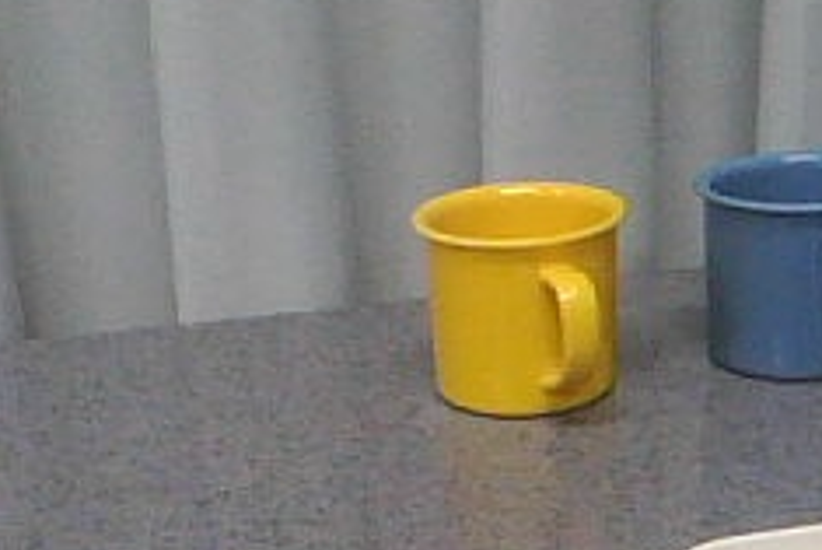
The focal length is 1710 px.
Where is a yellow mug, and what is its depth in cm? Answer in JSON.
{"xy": [522, 260], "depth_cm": 59.5}
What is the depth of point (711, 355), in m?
0.67
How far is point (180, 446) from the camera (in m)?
0.63
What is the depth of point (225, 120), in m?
0.72
